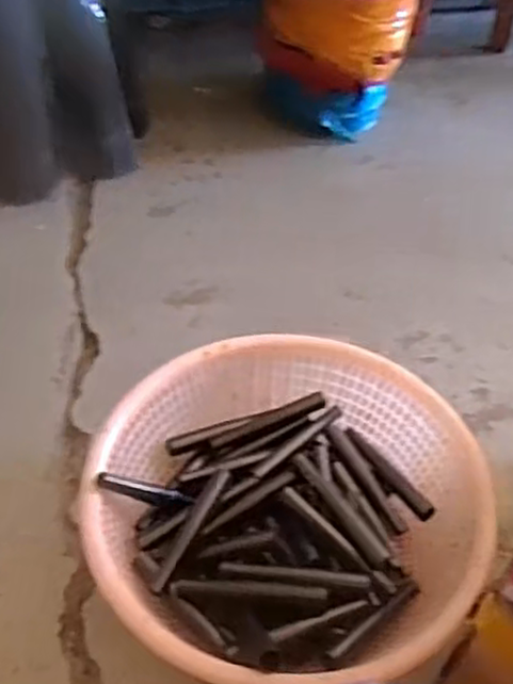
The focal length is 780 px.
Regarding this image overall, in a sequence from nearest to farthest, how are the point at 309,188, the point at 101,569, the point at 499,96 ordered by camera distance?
the point at 101,569
the point at 309,188
the point at 499,96

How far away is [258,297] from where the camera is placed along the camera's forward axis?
3.735 feet

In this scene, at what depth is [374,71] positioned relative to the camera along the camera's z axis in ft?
4.286

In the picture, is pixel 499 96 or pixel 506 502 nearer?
pixel 506 502

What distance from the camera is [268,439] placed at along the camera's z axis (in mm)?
916

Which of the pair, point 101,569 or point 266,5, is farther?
point 266,5

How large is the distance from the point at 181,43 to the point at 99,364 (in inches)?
33.83

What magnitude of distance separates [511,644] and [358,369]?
33.8 centimetres

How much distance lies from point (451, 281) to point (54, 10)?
0.712 metres

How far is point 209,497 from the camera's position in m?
0.812

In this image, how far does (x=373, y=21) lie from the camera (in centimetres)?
126.7

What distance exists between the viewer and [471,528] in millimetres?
776

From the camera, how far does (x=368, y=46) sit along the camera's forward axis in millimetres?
1272

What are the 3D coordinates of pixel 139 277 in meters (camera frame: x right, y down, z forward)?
(-0.172, -0.094, 1.147)

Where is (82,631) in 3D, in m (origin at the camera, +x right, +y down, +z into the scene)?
(-0.180, 0.300, 0.791)

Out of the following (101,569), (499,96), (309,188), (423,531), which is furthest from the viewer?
(499,96)

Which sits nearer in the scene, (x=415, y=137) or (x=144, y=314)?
(x=144, y=314)

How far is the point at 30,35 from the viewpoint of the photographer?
119.2 cm

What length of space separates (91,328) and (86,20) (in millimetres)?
478

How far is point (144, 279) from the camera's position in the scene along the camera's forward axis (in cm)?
114.6

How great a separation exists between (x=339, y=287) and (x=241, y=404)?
304 millimetres

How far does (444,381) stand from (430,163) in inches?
17.67

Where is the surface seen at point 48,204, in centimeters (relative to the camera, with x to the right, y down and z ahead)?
(-32.6, -21.6, 123.4)
